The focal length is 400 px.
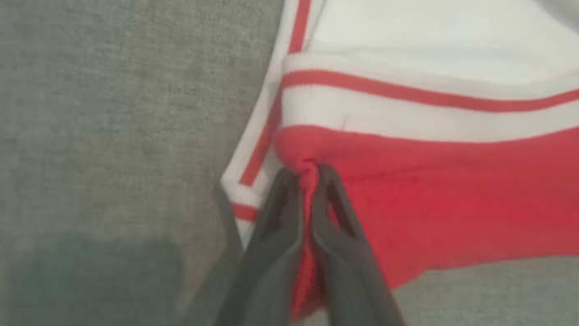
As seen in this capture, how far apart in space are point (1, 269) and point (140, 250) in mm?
32

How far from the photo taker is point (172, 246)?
11.0 cm

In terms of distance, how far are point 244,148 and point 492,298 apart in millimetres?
98

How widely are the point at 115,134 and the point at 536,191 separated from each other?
0.434ft

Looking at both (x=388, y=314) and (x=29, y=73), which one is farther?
(x=29, y=73)

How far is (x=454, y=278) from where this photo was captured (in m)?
0.13

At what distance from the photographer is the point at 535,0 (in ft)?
0.46

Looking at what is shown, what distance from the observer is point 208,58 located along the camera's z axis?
11.6 centimetres

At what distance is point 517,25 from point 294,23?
83 millimetres

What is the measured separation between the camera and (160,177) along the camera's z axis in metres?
0.11

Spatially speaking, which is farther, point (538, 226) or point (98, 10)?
point (538, 226)

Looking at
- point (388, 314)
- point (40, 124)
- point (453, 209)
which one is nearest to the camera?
point (388, 314)

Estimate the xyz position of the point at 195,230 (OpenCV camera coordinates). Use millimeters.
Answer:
(-25, 18, 111)

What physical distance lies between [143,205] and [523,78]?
0.13m

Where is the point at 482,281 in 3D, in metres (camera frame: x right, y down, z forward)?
(0.065, 0.040, 0.133)

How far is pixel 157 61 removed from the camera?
0.11m

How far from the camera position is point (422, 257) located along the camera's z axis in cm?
12.2

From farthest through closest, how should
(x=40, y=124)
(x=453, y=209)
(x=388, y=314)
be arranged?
(x=453, y=209), (x=40, y=124), (x=388, y=314)

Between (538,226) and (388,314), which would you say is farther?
(538,226)

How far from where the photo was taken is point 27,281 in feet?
0.33

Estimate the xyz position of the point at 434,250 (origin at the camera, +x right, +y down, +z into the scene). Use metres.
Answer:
(0.045, 0.027, 0.124)

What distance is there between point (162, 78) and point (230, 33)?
24 mm

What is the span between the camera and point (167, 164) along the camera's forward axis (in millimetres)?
111
